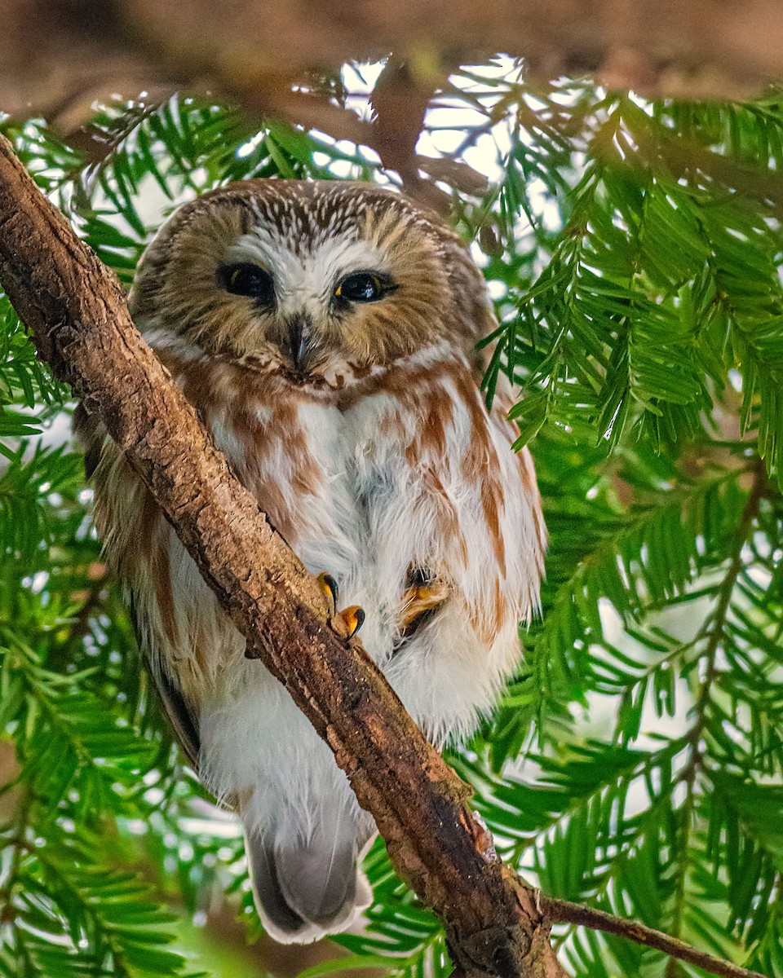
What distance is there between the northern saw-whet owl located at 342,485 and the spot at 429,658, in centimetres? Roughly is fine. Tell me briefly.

About 5 centimeters, straight-line.

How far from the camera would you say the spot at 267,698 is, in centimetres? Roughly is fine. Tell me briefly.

Depth: 39 centimeters.

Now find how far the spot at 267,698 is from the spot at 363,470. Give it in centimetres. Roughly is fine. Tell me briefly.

Roughly 6 centimeters.

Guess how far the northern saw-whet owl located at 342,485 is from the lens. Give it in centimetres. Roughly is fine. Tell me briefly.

About 38 centimeters.

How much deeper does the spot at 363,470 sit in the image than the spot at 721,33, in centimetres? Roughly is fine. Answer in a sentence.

The spot at 363,470 sits 13 centimeters further back.

